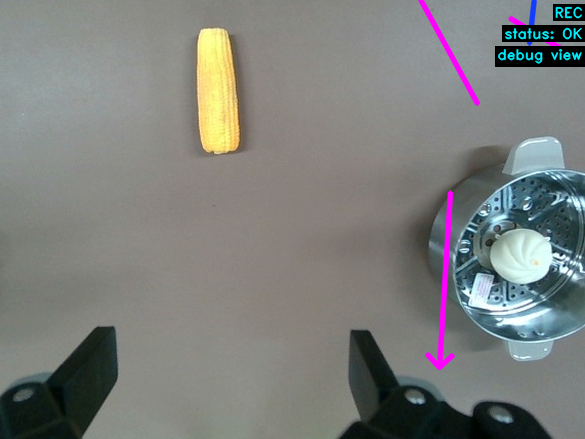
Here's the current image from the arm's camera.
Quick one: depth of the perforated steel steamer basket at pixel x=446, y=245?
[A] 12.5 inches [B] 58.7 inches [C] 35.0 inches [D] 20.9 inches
D
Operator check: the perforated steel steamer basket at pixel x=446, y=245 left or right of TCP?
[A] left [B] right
B
